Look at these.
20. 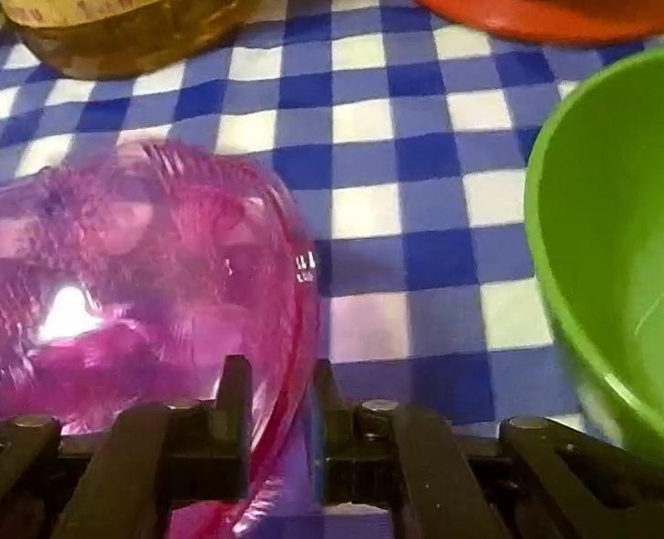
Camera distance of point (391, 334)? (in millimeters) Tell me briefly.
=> The camera depth at point (391, 334) is 238 millimeters.
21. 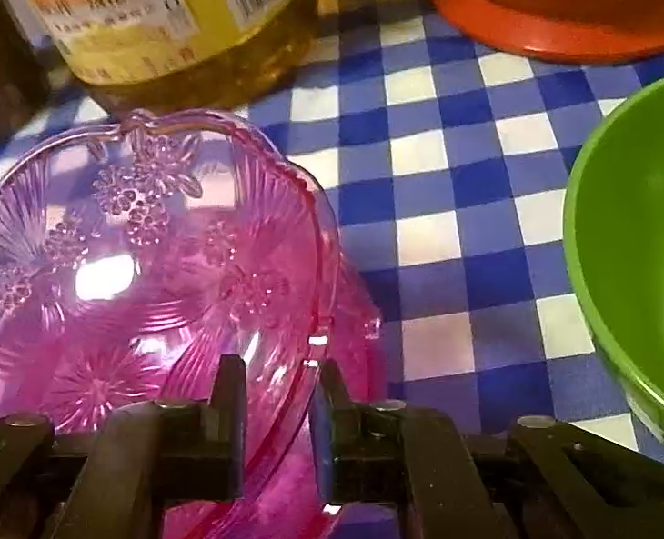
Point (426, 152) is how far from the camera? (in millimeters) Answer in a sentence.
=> The distance between the camera and point (426, 152) comes out to 331 millimeters.
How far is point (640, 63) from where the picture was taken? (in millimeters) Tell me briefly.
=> Looking through the camera, point (640, 63) is about 329 millimeters away.
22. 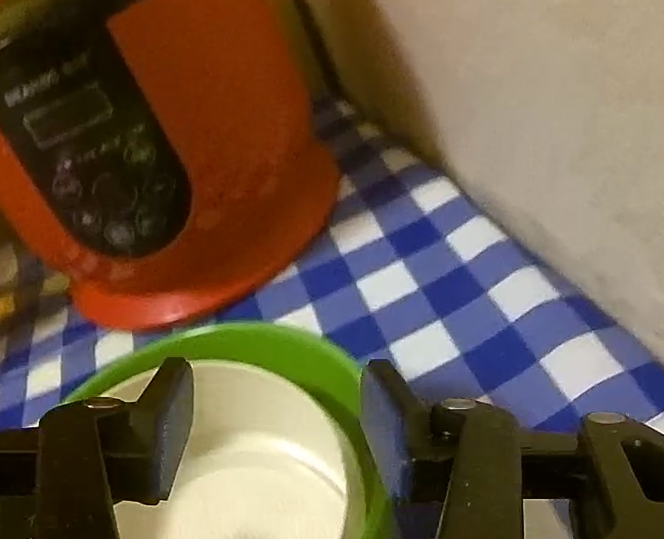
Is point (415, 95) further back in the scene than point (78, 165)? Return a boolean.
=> true
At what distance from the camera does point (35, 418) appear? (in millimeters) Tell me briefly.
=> The photo places point (35, 418) at a depth of 378 millimeters.
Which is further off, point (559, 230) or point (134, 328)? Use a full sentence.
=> Depth comparison of point (559, 230) and point (134, 328): the farther is point (134, 328).
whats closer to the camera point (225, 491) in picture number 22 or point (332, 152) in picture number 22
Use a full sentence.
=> Comparing point (225, 491) in picture number 22 and point (332, 152) in picture number 22, the smaller distance from the camera belongs to point (225, 491) in picture number 22.
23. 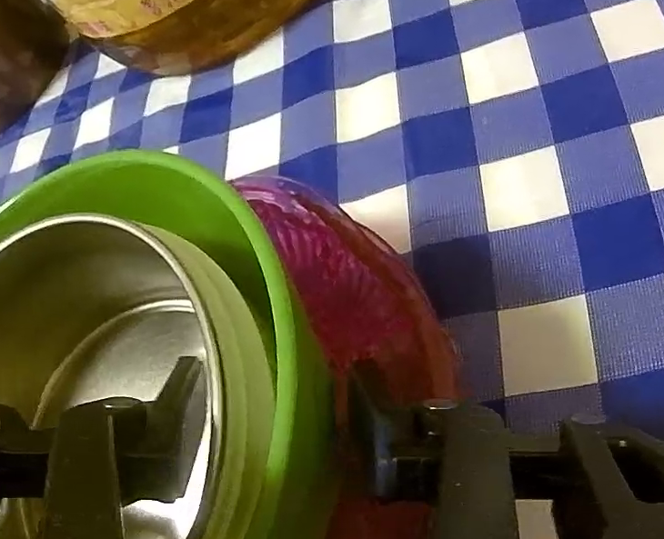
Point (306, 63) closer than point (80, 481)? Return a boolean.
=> false
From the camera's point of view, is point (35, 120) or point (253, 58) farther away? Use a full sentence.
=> As for point (253, 58) and point (35, 120), the farther away is point (35, 120).
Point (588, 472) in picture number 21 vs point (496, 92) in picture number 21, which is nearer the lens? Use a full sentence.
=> In the comparison between point (588, 472) in picture number 21 and point (496, 92) in picture number 21, the closer to the camera is point (588, 472) in picture number 21.
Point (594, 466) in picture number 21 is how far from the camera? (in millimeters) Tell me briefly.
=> Point (594, 466) in picture number 21 sits 83 millimeters from the camera.
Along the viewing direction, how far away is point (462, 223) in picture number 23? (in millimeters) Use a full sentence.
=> The camera depth at point (462, 223) in picture number 23 is 224 millimeters.
